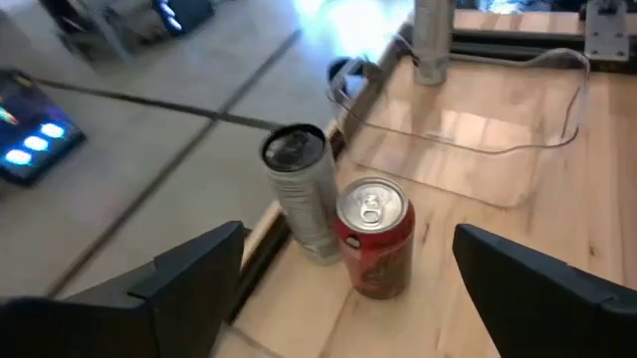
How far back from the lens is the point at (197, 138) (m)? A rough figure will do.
about 1.93 metres
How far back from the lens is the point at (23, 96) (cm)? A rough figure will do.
about 181 centimetres
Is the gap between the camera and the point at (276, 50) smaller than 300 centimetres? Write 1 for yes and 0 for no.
1
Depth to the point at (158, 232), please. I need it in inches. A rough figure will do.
about 60 inches
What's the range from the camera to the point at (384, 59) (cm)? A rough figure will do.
about 57 centimetres
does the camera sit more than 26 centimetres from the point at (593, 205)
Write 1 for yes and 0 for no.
1
